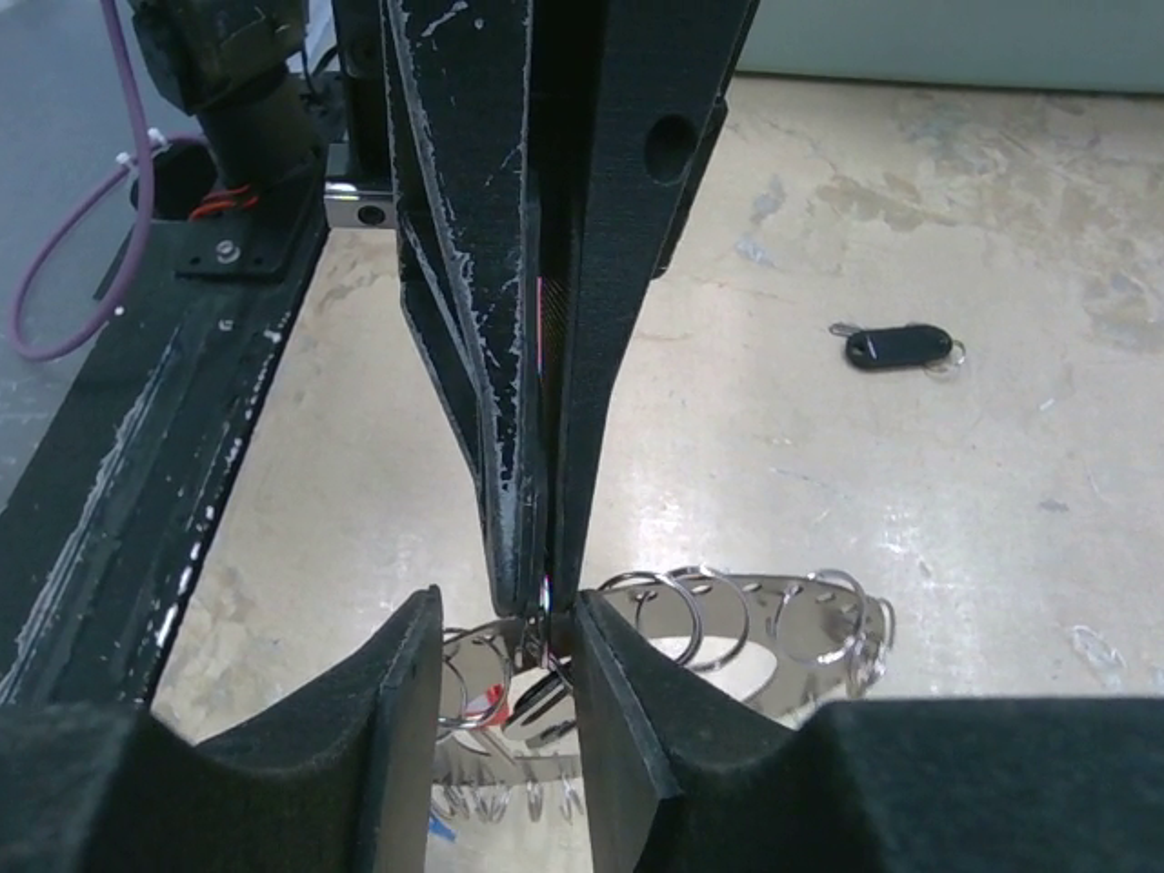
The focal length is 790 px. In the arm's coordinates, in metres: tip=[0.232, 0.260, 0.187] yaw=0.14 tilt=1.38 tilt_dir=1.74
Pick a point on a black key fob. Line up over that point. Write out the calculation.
Black key fob: pixel (917, 344)
Spot straight below the gripper: (506, 586)
Error right in the image ≈ 0.174 m
Error up in the image ≈ 0.186 m
Image right, in the arm's axes = (cos(yaw), sin(yaw)) = (cos(0.14), sin(0.14)) = (0.990, 0.140)
Image up, in the arm's axes = (-sin(yaw), cos(yaw)) = (-0.140, 0.990)
Move = error right × image right + error up × image up = 0.174 × (0.990, 0.140) + 0.186 × (-0.140, 0.990) = (0.146, 0.208) m
Goal = tip + move = (0.232, 0.260) + (0.146, 0.208) = (0.378, 0.468) m
Length of the move = √(0.146² + 0.208²) = 0.254 m
Lined up to begin with (within 0.02 m)? 0.254 ≥ 0.02, so no
